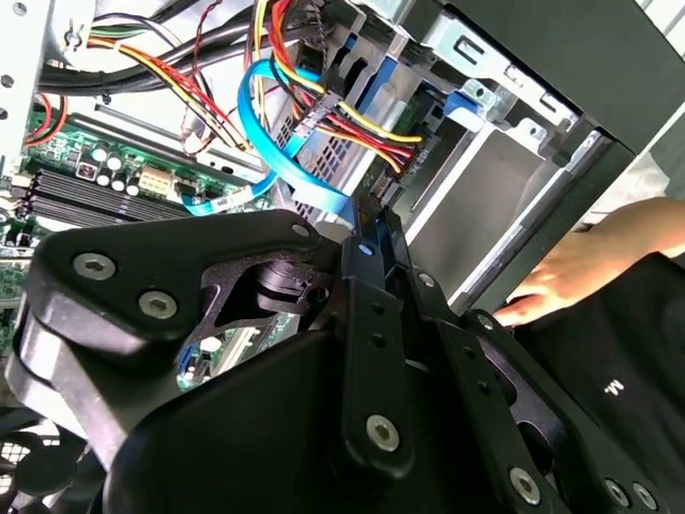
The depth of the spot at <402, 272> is thirteen centimetres.
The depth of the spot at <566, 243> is forty-six centimetres.
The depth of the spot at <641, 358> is sixty-one centimetres.
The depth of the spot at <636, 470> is nine centimetres.
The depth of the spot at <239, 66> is twenty-seven centimetres.
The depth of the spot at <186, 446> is six centimetres.
